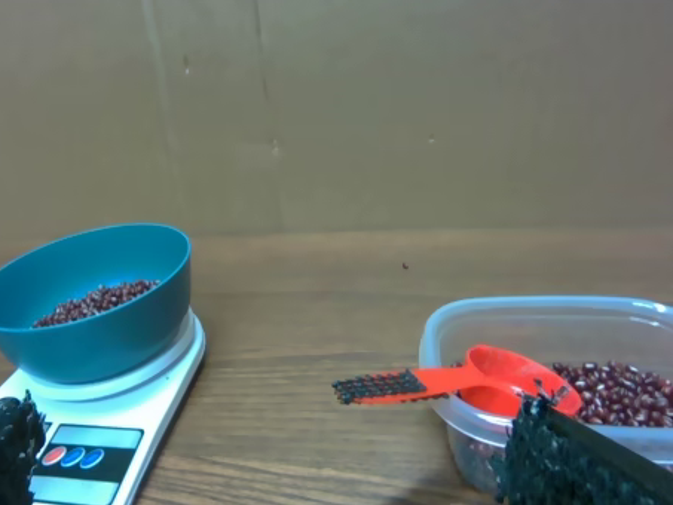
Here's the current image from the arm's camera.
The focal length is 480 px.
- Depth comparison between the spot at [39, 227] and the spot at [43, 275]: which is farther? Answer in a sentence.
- The more distant is the spot at [39, 227].
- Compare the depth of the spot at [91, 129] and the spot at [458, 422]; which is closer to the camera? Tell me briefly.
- The spot at [458, 422], it seems.
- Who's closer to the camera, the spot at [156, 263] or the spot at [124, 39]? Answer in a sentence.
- The spot at [156, 263] is closest.
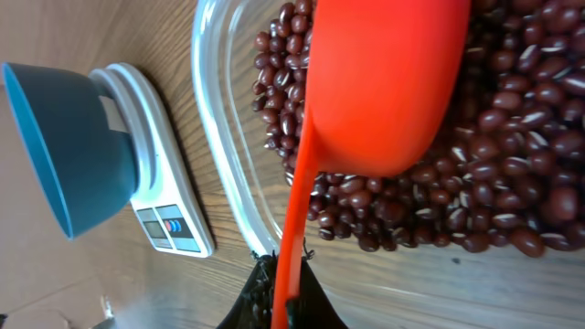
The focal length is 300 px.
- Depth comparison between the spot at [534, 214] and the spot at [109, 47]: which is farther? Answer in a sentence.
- The more distant is the spot at [109, 47].
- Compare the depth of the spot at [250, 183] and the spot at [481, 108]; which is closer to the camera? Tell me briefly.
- The spot at [481, 108], it seems.
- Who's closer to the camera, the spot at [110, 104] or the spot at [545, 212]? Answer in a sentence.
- The spot at [545, 212] is closest.
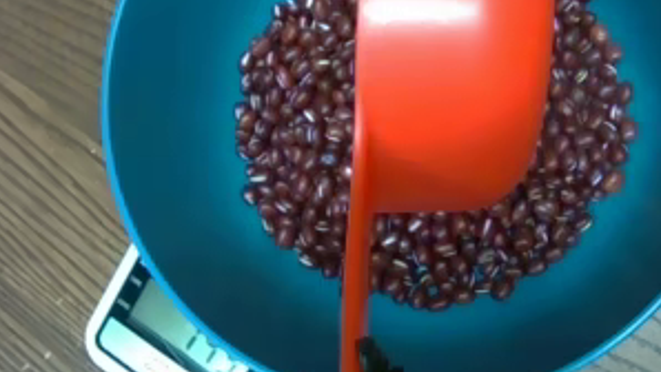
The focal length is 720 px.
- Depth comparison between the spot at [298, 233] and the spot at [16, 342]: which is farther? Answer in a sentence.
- The more distant is the spot at [16, 342].
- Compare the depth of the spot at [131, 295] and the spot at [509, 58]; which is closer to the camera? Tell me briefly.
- The spot at [509, 58], it seems.
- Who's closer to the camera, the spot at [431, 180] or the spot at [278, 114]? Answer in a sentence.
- The spot at [431, 180] is closest.
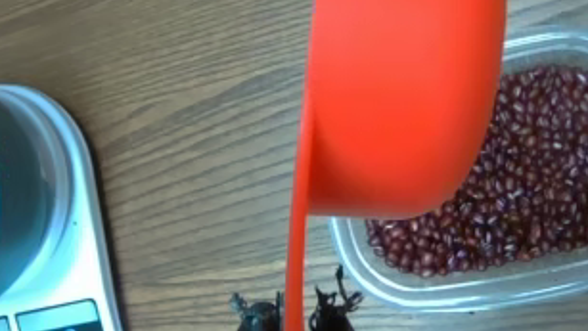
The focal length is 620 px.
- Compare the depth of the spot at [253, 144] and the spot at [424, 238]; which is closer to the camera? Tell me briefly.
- The spot at [424, 238], it seems.
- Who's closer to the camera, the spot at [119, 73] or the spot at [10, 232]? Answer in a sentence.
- The spot at [10, 232] is closest.
